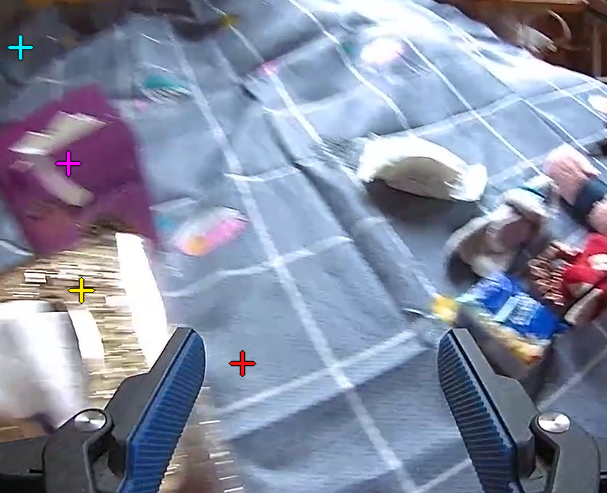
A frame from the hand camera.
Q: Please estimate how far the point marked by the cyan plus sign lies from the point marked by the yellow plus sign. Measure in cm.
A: 73.2
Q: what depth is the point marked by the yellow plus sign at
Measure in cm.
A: 20.5
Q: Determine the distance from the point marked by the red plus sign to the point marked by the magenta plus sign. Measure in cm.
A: 17.8
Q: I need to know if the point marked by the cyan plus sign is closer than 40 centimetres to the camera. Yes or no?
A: No
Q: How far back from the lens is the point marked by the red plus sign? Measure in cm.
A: 29.5
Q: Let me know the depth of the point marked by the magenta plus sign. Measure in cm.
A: 24.6
